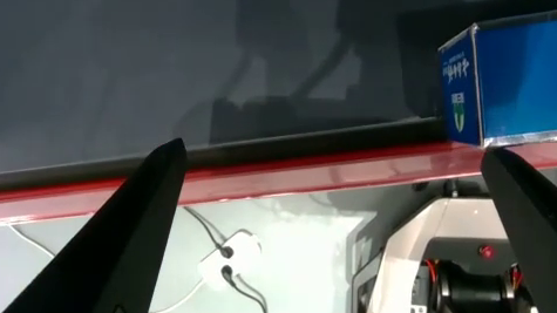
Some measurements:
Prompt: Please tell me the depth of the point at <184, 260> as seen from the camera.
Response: approximately 121.8 cm

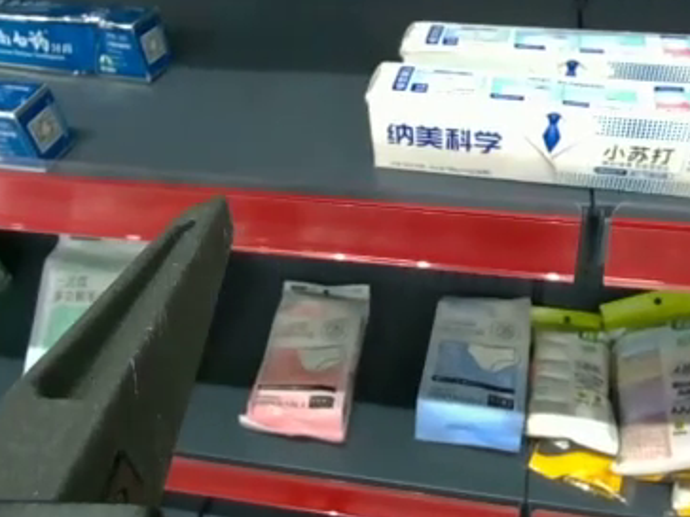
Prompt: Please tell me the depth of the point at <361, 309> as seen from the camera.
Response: approximately 80.8 cm

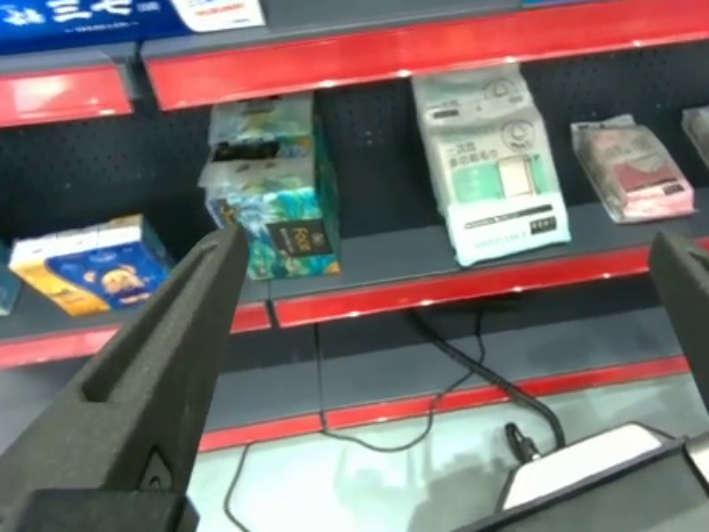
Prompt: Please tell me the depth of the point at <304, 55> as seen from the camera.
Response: approximately 44.0 cm

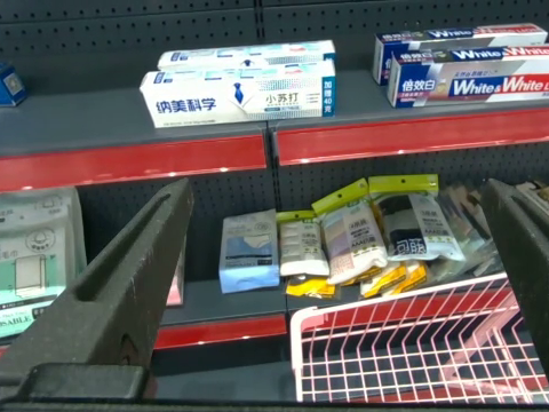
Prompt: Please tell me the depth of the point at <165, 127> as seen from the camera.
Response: approximately 45.6 cm

